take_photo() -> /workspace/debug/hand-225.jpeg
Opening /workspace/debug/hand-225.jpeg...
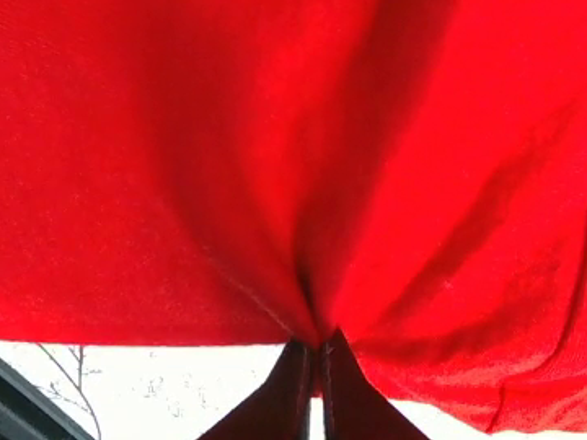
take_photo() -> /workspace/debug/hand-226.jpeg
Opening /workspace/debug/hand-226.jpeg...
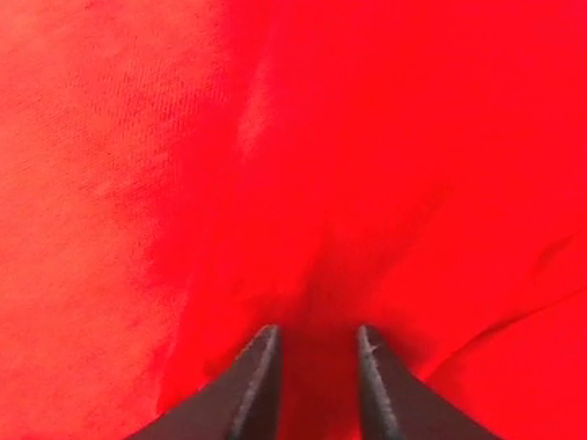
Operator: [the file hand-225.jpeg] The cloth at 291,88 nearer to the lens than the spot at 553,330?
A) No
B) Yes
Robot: B)
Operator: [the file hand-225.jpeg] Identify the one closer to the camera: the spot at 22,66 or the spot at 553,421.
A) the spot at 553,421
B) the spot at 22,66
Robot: B)
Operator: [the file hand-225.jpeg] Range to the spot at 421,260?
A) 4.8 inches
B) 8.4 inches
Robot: A)
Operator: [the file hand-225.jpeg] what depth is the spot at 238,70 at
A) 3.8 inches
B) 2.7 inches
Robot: A)
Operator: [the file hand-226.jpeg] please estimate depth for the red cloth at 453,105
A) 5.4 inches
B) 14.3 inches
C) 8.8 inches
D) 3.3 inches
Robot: A)
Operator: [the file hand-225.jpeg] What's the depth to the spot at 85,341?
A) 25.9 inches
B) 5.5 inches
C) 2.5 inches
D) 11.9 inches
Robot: B)
